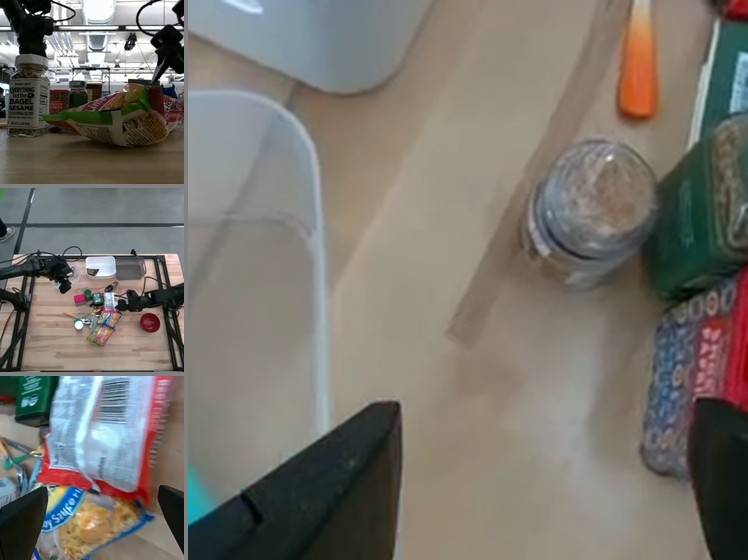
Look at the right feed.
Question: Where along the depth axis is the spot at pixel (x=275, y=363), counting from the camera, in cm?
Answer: 26.9

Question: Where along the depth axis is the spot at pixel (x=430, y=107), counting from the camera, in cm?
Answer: 29.5

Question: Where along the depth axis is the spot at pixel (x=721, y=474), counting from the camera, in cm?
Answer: 9.3

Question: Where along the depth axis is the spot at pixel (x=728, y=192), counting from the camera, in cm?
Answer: 19.6

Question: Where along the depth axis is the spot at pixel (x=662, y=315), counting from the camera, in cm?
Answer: 27.9

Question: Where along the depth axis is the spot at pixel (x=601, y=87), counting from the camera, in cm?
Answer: 30.1

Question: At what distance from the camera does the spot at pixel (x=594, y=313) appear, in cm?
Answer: 28.1

